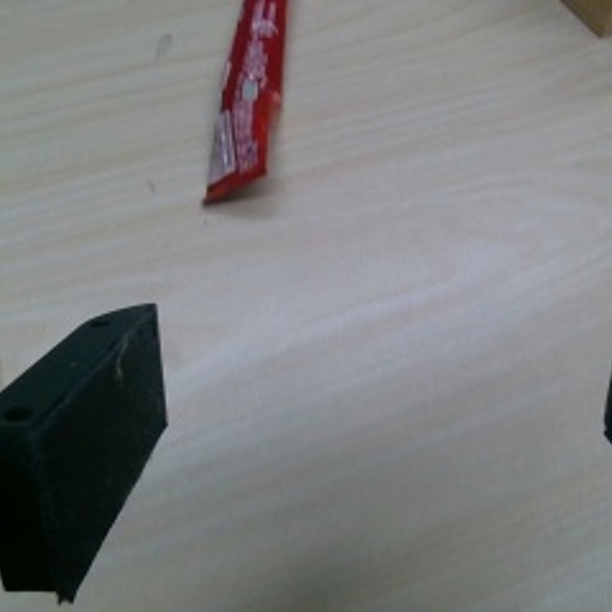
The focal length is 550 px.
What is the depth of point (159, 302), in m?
0.168
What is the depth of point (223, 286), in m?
0.170
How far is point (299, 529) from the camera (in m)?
0.133
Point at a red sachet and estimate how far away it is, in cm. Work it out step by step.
Location: (248, 108)
Endpoints: (222, 97), (280, 108)
Size in the image = sqrt((280 - 222)^2 + (108 - 97)^2) = 59 px
Actual size ≈ 2.1 cm
Depth = focal length * actual size / size in the image = 550 * 2.1 / 59 = 19.6 cm
